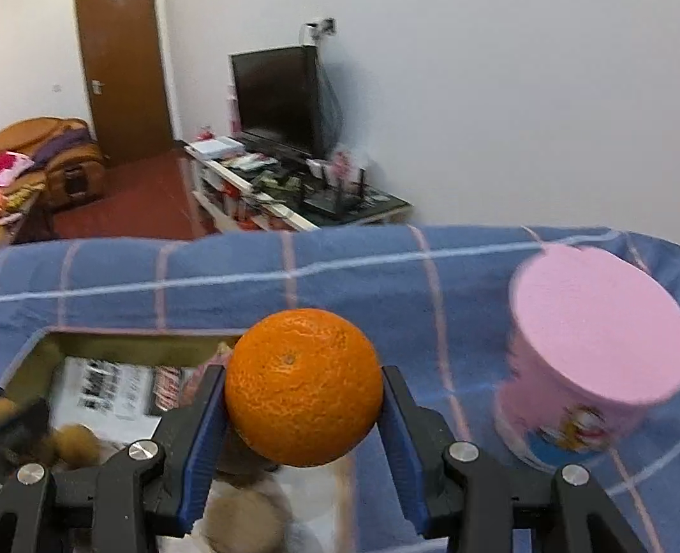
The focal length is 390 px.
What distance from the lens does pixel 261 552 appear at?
0.12 meters

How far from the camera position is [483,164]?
1018mm

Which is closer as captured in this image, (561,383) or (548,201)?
(561,383)

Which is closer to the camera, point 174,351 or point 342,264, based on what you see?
point 174,351

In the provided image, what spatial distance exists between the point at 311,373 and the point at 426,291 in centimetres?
16.0

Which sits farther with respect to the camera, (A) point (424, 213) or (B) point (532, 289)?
(A) point (424, 213)

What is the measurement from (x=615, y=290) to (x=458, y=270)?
0.10m

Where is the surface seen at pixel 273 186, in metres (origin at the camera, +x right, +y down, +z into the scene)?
(-0.247, -0.337, 1.433)

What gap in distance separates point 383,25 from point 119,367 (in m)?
1.29

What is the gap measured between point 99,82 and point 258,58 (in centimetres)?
287.5

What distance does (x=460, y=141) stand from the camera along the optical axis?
1052 mm

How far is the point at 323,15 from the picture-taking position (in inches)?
52.13

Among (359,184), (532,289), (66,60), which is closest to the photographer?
(532,289)

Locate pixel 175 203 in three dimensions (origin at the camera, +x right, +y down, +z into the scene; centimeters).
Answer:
(-120.5, -54.2, 267.0)

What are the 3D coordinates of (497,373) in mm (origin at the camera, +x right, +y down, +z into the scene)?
(102, 61, 231)

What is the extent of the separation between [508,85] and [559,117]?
0.530 ft

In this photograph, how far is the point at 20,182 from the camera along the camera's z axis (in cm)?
222.3

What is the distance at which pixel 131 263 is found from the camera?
0.830 feet

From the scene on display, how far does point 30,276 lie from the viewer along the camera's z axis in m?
0.25

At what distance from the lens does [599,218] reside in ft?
2.51

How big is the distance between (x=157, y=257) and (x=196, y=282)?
40 millimetres

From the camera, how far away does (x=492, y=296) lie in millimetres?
241

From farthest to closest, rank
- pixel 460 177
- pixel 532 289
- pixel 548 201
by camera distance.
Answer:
pixel 460 177 → pixel 548 201 → pixel 532 289
